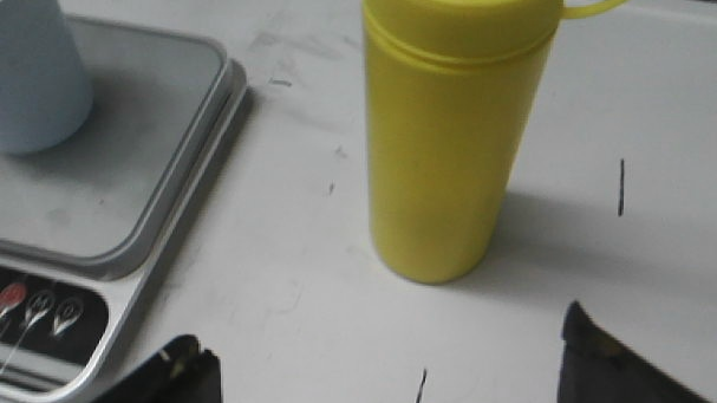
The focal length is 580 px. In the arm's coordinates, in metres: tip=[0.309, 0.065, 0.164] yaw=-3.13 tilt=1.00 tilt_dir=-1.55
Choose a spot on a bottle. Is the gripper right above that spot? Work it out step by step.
Bottle: at (461, 17)
Spot straight below the gripper: below the image
Gap right in the image ≈ 0.022 m
Gap up in the image ≈ 0.091 m
Image right, in the arm's axes = (cos(yaw), sin(yaw)) = (cos(-3.13), sin(-3.13)) = (-1.000, -0.012)
Image up, in the arm's axes = (-sin(yaw), cos(yaw)) = (0.012, -1.000)
Move = gap right * image right + gap up * image up = 0.022 * (-1.000, -0.012) + 0.091 * (0.012, -1.000) = (-0.021, -0.091) m
Goal = tip + move = (0.309, 0.065) + (-0.021, -0.091) = (0.288, -0.026) m
Distance to move = sqrt((-0.021)^2 + (-0.091)^2) = 0.093 m
Lined up (within 0.02 m)? 0.093 >= 0.02, so no
